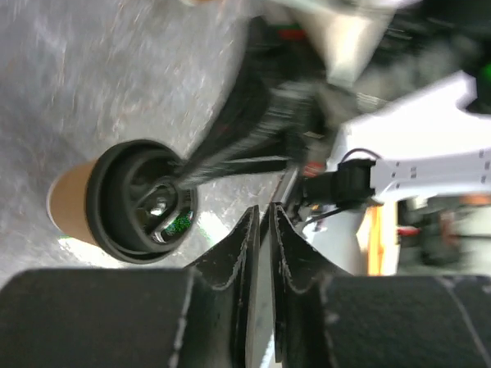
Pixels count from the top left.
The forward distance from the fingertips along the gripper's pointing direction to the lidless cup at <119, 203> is 3 cm.
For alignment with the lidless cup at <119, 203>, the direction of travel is left.
